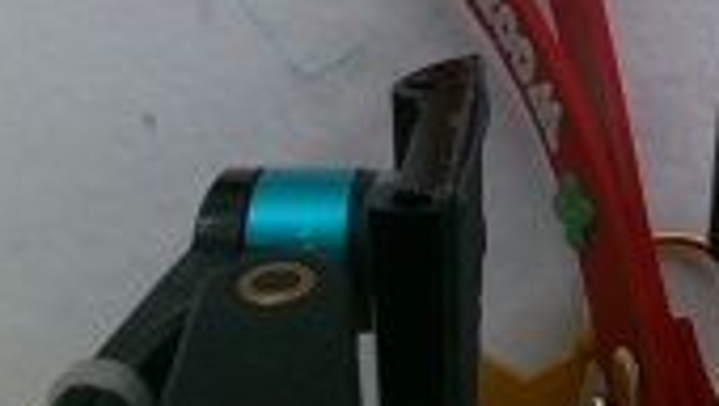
Quick one: the spot at pixel (712, 2) or the spot at pixel (281, 336), which is farther out from the camera? Format: JSON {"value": "spot at pixel (712, 2)"}
Camera-to-spot at pixel (196, 90) range, in millimeters? Format: JSON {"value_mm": 141}
Give me the range from the camera to the spot at pixel (458, 213). Answer in millimeters. Format: JSON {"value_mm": 75}
Determine whether the spot at pixel (86, 90) is located at a distance greater than 70 mm from the camera. Format: JSON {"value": true}
Camera distance of the spot at pixel (441, 268), in millimeters? Format: JSON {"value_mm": 74}
Range to the spot at pixel (154, 2), in millimeters? Format: JSON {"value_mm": 145}
